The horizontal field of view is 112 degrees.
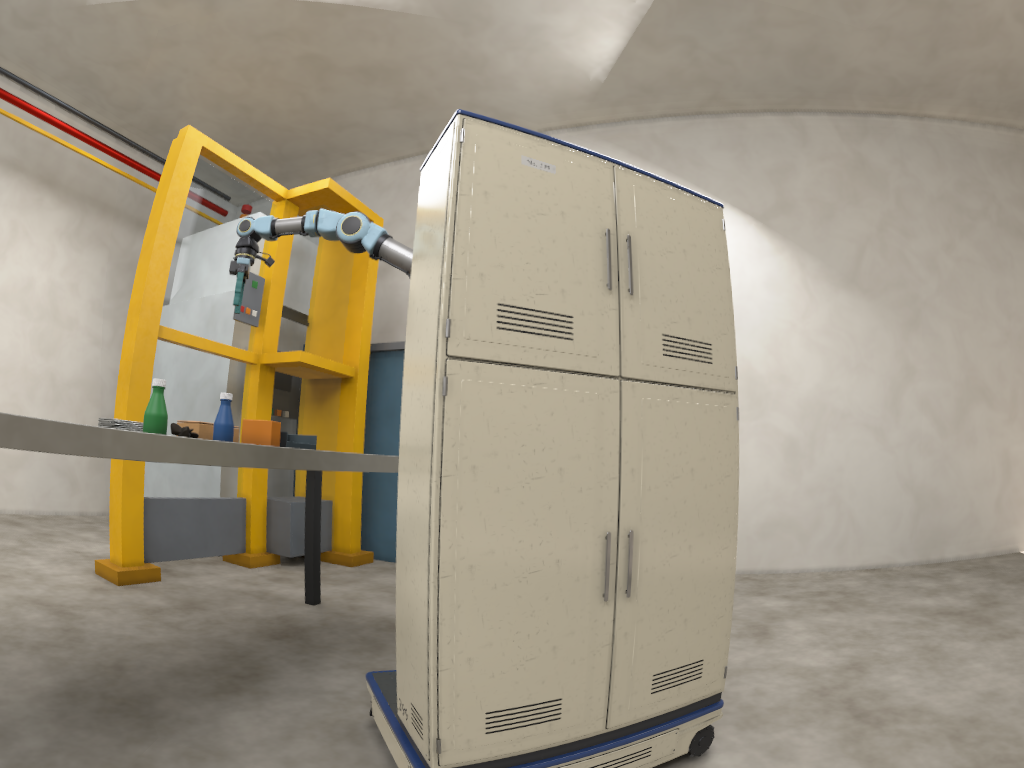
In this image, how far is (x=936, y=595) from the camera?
205.0cm

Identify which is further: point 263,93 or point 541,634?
point 263,93

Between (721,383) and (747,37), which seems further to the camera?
(747,37)

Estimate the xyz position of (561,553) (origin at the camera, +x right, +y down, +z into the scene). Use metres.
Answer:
(0.091, 0.310, 0.922)

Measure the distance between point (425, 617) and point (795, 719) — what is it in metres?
1.18

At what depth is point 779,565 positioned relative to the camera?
3195 millimetres

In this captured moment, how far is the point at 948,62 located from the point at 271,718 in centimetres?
545.9

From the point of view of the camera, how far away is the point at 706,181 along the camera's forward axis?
379.2 centimetres

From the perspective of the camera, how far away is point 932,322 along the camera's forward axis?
3.04 metres

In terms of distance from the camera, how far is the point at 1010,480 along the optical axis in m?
2.63

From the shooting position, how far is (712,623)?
107.1 cm

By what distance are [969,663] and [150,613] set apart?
3285mm

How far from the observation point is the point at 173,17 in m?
2.56

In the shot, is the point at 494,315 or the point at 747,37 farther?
the point at 747,37

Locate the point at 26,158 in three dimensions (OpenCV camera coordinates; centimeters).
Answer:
(-432.4, -200.9, 291.1)

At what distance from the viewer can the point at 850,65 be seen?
2896 mm

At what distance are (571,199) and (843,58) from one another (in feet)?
11.91

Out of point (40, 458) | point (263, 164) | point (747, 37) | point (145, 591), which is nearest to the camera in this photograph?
point (145, 591)

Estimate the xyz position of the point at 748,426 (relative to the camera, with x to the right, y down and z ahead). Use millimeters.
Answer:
(1669, 300, 3431)

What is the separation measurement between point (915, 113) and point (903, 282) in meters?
1.69

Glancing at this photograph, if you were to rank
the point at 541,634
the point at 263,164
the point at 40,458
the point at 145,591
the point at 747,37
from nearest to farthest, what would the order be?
the point at 541,634, the point at 145,591, the point at 747,37, the point at 40,458, the point at 263,164

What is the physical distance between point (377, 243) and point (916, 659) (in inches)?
92.89

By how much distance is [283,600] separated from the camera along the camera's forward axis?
7.725 feet
